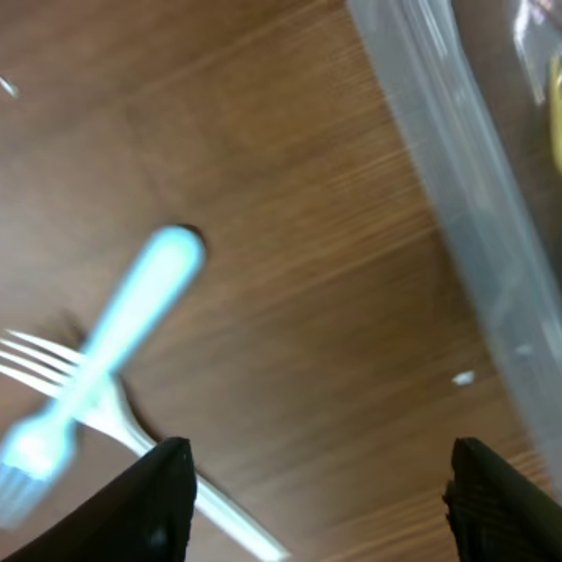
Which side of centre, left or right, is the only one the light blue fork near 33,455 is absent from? right
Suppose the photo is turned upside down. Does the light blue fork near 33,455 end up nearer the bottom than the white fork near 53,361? no
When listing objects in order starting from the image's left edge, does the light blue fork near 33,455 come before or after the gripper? before
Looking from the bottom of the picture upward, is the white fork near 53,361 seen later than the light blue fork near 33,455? yes
